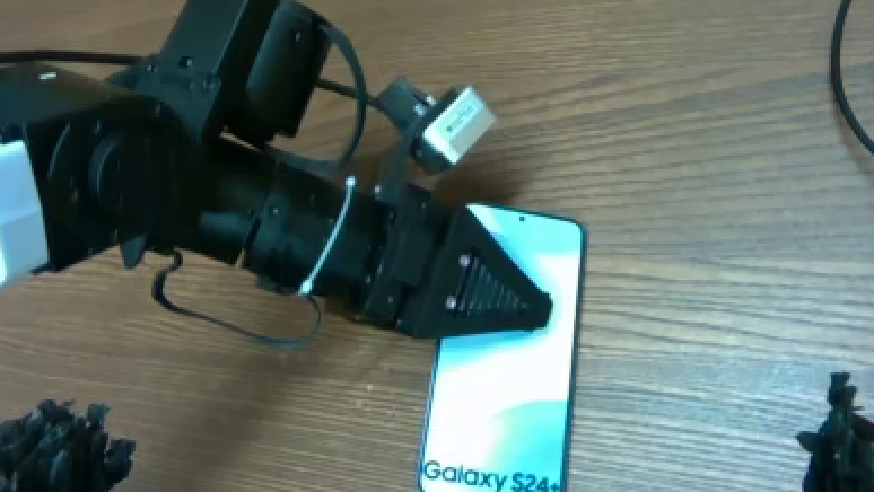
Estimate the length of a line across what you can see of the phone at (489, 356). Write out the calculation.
True span ≈ 7.3 cm
Opposite edges: (439, 349), (574, 368)
Span in the image = √((574 - 439)² + (368 - 349)²) = 136 px
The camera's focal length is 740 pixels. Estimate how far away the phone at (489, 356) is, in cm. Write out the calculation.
Distance = focal length · true span / span in the image = 740 · 7.3 / 136 = 39.7 cm
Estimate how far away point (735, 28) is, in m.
0.446
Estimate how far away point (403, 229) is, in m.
0.338
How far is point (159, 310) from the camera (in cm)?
51.1
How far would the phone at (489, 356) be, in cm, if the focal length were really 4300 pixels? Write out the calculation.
Distance = focal length · true span / span in the image = 4300 · 7.3 / 136 = 230.8 cm
